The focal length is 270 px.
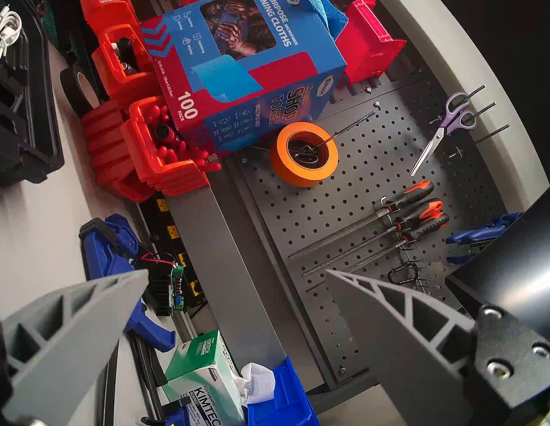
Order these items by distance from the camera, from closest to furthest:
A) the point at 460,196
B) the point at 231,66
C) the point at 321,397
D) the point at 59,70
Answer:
the point at 231,66 → the point at 59,70 → the point at 321,397 → the point at 460,196

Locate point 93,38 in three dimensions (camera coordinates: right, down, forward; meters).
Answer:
(-0.371, -0.368, 0.464)

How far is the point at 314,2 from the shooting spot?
1.097 feet

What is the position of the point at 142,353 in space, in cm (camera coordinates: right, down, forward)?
(-14.2, 15.7, 27.3)

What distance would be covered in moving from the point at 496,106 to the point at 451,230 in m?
0.50

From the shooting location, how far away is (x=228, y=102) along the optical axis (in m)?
0.33

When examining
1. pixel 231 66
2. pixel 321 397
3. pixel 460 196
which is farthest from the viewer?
pixel 460 196

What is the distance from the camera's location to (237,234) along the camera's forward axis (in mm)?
500

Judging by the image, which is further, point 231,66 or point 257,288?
point 257,288

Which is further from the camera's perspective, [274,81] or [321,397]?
[321,397]

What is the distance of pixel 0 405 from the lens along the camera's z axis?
37 millimetres

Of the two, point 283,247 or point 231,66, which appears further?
point 283,247

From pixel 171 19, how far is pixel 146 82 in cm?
9.8

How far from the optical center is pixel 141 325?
0.889 ft

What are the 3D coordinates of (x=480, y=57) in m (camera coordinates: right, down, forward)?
(0.660, -0.480, 0.757)

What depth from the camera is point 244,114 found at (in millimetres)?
361

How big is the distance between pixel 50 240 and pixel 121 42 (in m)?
0.29

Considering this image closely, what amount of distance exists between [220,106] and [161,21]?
16.1cm

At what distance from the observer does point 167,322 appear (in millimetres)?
427

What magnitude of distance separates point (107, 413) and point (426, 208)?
55.5cm

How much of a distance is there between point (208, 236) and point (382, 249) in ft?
1.04

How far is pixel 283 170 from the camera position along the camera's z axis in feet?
1.53

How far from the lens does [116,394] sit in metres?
0.21
